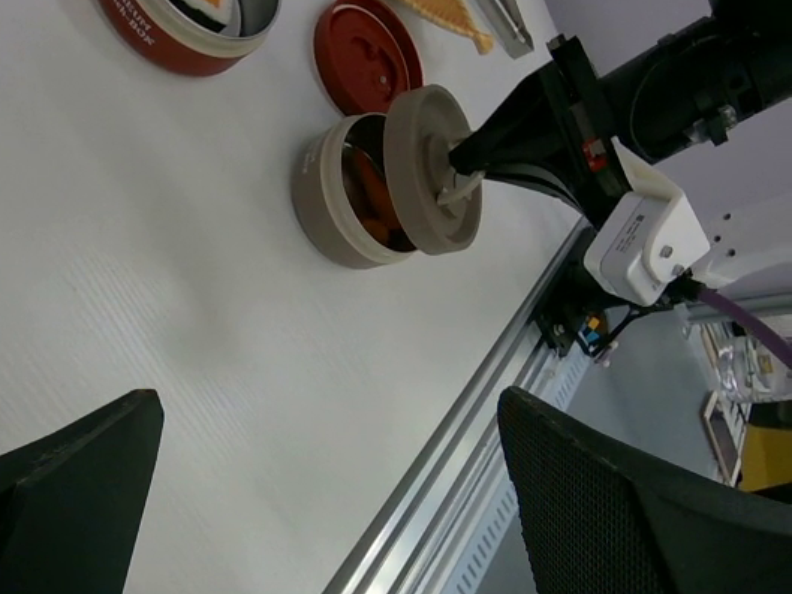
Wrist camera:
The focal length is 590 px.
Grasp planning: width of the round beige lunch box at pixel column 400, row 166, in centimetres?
11.8 cm
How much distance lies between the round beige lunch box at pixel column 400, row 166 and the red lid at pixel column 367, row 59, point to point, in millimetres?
199 mm
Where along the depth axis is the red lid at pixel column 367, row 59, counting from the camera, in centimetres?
51.7 cm
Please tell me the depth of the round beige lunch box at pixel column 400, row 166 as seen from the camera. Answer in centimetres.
37.2 cm
